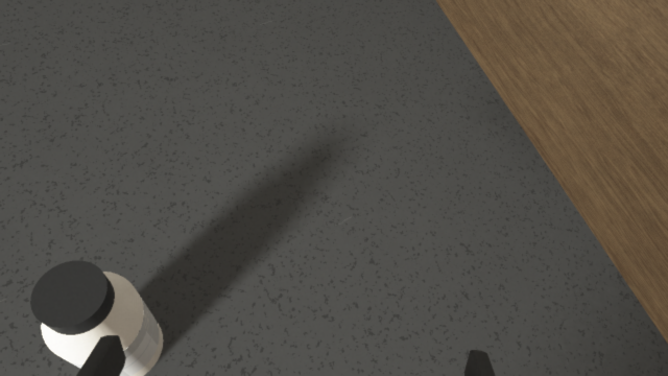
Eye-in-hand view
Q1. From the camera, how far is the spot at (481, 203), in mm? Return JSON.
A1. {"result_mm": 384}

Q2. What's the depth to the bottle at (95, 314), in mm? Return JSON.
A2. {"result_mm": 191}

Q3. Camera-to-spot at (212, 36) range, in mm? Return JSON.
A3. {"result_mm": 439}

